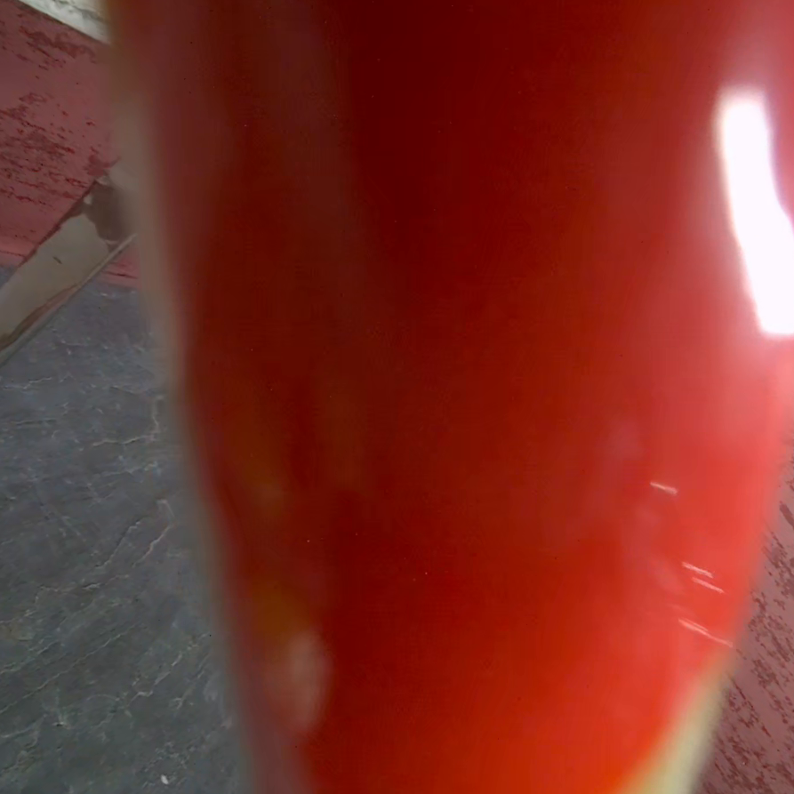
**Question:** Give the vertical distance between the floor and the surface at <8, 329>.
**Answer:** 150 millimetres

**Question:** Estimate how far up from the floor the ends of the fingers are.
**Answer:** 361 millimetres

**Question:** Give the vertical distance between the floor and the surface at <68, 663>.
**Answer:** 0 millimetres

